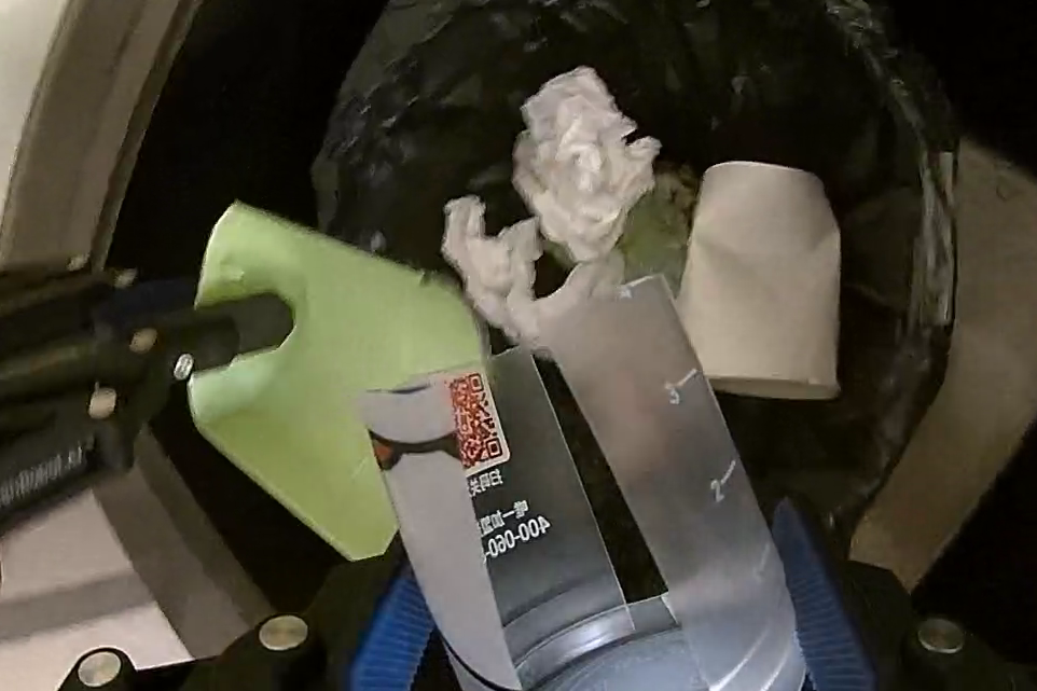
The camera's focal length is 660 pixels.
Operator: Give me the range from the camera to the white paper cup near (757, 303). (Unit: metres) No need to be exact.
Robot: 0.24 metres
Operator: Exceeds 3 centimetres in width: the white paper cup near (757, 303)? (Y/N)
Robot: Y
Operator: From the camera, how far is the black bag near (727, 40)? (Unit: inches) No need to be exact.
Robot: 9 inches
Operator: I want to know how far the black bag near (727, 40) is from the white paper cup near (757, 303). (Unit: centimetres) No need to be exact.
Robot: 10 centimetres
